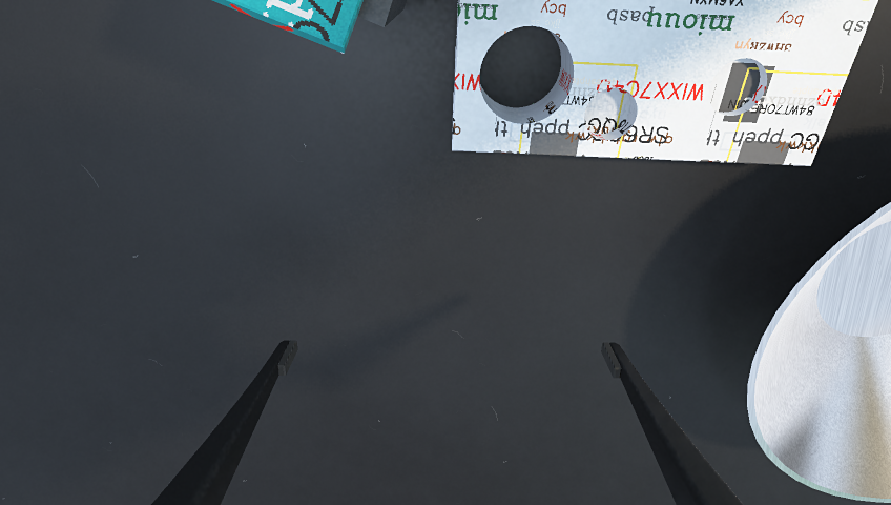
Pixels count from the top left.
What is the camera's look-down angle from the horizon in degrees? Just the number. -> 61
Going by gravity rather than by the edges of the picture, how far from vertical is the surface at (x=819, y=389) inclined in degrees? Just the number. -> 46
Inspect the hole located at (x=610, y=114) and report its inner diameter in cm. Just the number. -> 2.0
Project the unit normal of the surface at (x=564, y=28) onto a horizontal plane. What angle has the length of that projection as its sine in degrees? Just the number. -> 0
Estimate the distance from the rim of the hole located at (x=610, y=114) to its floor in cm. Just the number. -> 0.9
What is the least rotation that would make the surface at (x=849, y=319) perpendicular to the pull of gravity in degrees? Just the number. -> 0
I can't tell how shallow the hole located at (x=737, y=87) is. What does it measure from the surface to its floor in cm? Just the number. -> 0.5
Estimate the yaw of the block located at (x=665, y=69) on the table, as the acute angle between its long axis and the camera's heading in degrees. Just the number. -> 89
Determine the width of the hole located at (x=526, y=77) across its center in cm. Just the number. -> 3.5
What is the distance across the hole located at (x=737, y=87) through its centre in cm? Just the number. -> 2.1
